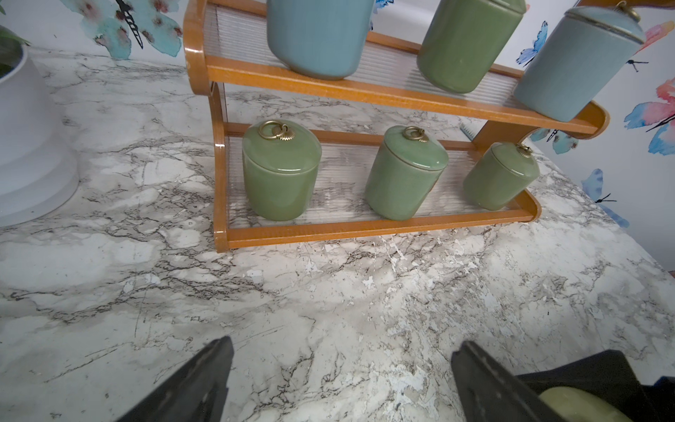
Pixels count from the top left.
The gripper is lined up with the yellow-green canister at column 411, row 159 once it moves 7.5 cm right and 2.3 cm up.
The side offset from the fingertips to the green canister at column 505, row 170 works out to 22.9 cm right.
With respect to the fingers, the blue canister at column 596, row 37 is located on the right.
